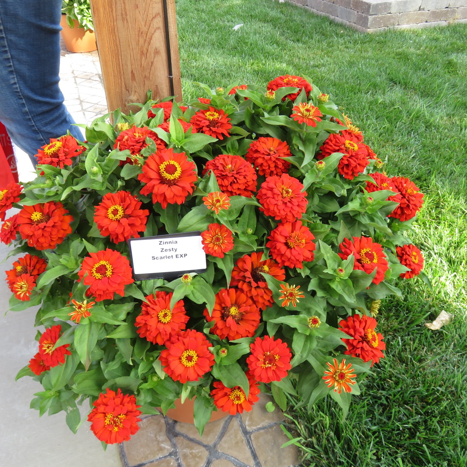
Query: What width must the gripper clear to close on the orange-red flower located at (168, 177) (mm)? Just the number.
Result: 76
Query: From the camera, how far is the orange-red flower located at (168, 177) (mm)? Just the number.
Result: 816
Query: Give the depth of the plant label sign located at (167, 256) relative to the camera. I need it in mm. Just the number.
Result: 856
